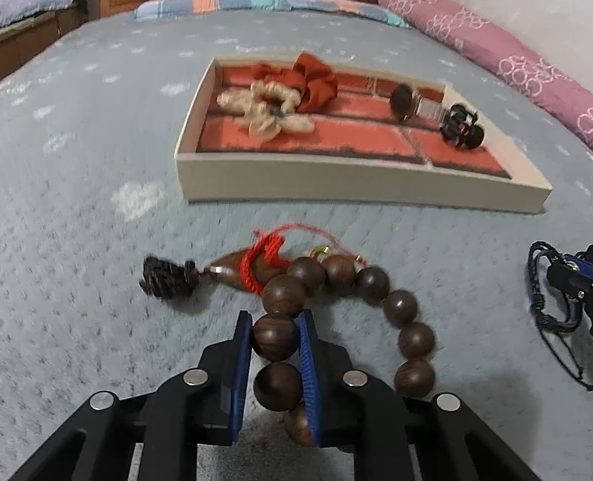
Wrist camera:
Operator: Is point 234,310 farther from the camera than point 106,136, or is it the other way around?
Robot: point 106,136
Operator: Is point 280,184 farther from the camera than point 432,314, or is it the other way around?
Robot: point 280,184
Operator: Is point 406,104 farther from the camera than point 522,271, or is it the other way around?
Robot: point 406,104
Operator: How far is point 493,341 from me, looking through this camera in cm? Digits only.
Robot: 14.7
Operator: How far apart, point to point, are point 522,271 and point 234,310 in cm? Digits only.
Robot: 20.6
